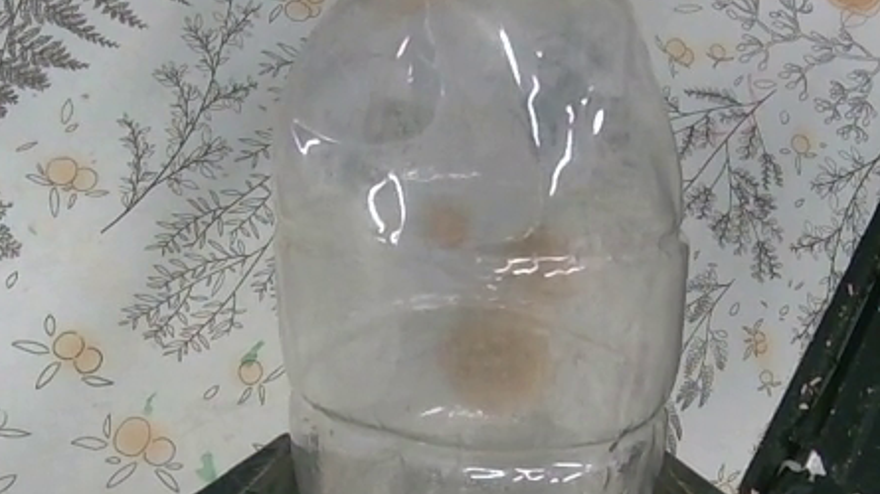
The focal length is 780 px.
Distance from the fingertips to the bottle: six centimetres.
